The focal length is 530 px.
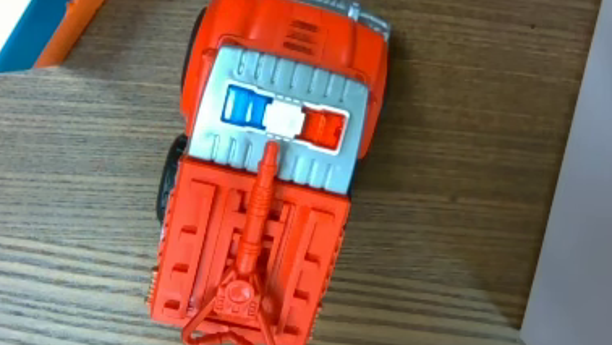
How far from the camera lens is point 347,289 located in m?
0.212

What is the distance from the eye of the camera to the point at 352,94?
0.419ft

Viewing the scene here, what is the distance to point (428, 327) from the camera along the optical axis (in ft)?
0.715

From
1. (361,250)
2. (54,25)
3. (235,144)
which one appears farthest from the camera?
(361,250)

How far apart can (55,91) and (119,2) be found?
0.127 feet

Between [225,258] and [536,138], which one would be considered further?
[536,138]

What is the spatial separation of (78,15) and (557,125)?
6.77 inches

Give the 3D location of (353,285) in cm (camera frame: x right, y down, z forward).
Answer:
(1.9, 4.6, 21.2)

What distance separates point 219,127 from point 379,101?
5.1 cm

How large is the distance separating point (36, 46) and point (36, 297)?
0.347 ft

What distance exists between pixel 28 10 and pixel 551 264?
0.192 meters

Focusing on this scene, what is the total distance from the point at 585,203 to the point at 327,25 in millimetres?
109

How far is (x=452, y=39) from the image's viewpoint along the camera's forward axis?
7.47 inches

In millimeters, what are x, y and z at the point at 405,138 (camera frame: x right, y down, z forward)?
(37, -12, 198)

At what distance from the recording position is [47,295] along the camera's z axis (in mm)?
207

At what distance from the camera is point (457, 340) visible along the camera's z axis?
220mm

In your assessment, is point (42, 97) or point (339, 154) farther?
point (42, 97)

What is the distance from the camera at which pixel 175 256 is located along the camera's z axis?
0.134 meters

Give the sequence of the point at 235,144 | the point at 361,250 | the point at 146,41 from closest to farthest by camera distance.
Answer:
the point at 235,144, the point at 146,41, the point at 361,250

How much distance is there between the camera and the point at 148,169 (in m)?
0.196

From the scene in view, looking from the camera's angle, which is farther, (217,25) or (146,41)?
(146,41)

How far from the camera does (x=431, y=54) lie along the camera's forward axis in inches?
7.50

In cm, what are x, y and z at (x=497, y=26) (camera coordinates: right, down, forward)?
(6.8, -5.2, 18.9)
